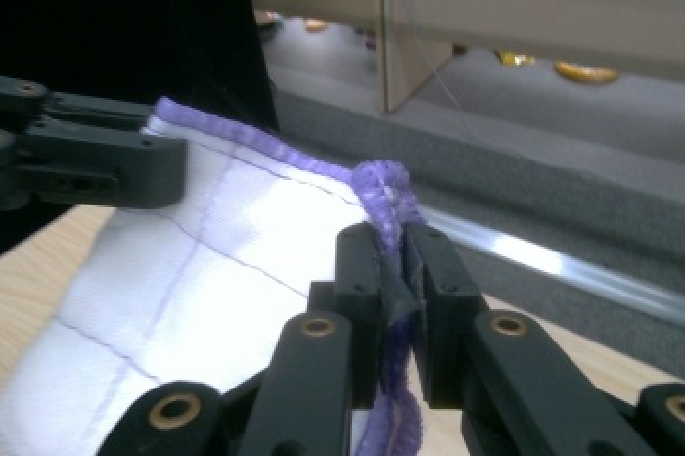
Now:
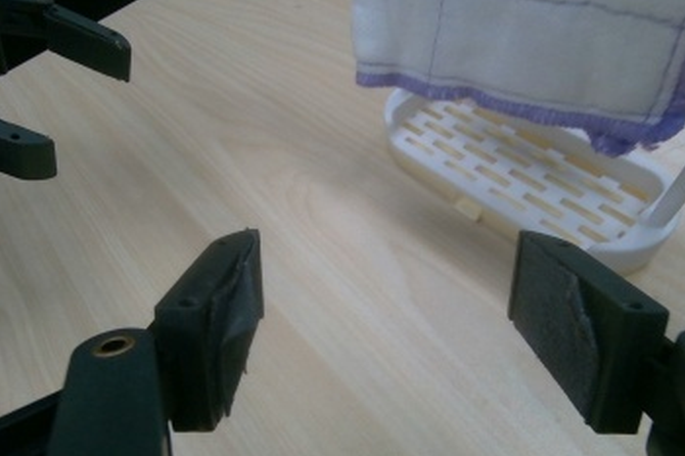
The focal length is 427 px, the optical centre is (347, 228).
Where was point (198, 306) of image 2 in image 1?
on the gripper
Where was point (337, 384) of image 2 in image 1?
out of view
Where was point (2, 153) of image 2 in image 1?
moved
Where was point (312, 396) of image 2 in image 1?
out of view
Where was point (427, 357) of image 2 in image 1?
out of view
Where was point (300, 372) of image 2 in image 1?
out of view
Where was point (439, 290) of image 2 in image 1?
out of view
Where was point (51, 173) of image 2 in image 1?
moved
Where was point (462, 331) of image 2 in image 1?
out of view
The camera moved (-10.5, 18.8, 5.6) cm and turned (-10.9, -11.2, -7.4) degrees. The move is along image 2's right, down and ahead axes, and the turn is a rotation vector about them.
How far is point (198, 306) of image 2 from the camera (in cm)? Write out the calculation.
Same point in image 1: it moves with the camera, so can't triangulate
Depth by eye: about 6.8 cm
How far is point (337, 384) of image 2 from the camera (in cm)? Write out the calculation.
Same point in image 1: out of view, so can't triangulate
Depth by eye: about 20.0 cm
